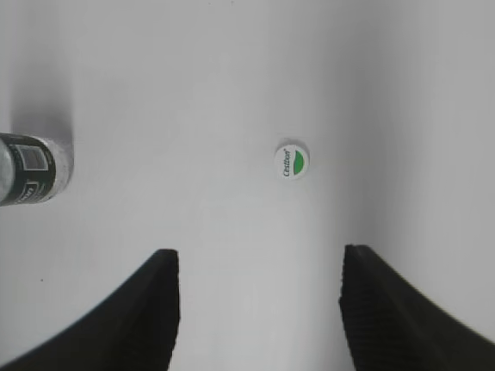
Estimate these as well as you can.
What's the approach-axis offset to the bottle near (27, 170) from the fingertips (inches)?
about 8.3 inches
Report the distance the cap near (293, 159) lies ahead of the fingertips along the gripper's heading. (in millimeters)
about 243 millimeters
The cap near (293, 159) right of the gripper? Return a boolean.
true
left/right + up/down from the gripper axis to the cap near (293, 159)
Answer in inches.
1.3 inches right, 2.1 inches down
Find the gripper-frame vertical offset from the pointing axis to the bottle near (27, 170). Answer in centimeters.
4.8 centimeters down
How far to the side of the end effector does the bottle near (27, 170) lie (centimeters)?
17.7 centimeters left
